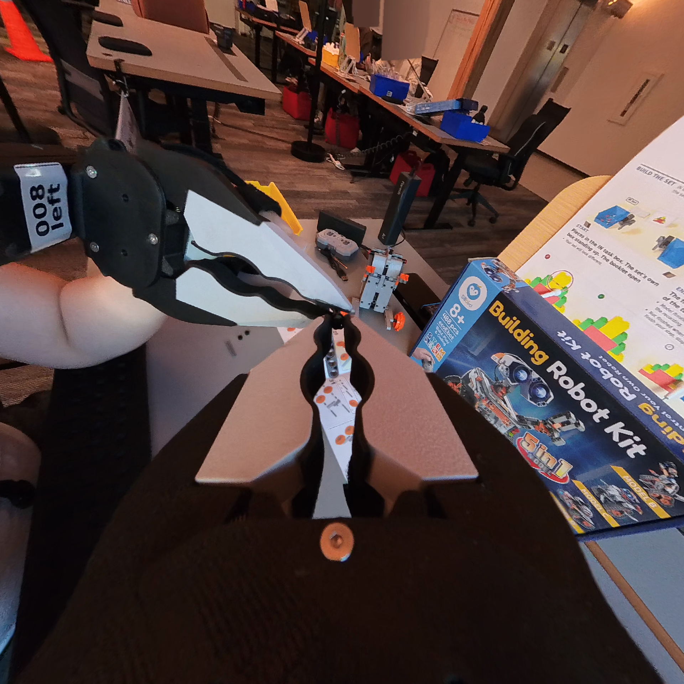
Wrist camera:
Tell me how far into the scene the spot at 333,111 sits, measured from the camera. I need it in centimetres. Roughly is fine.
336
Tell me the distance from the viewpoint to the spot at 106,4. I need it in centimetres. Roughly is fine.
193
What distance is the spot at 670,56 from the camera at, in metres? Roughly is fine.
4.51
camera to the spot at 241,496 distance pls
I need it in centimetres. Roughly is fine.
6
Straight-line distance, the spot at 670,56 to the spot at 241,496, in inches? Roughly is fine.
323
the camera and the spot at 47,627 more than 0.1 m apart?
yes
